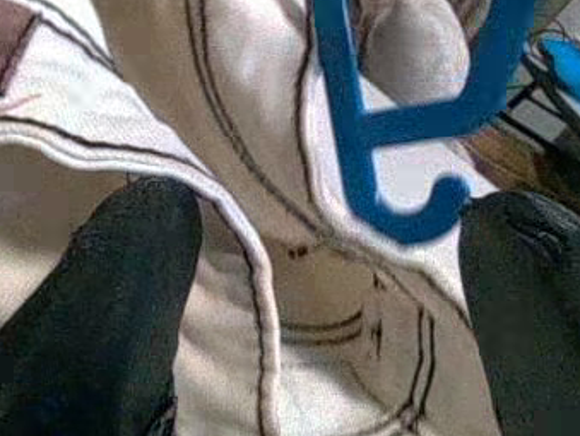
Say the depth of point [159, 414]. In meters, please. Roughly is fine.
0.08
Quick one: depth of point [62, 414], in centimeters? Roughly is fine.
6
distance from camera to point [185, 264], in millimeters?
92
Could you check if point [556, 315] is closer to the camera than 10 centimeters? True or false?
true
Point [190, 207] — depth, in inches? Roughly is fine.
4
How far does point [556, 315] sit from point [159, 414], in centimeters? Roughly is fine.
4
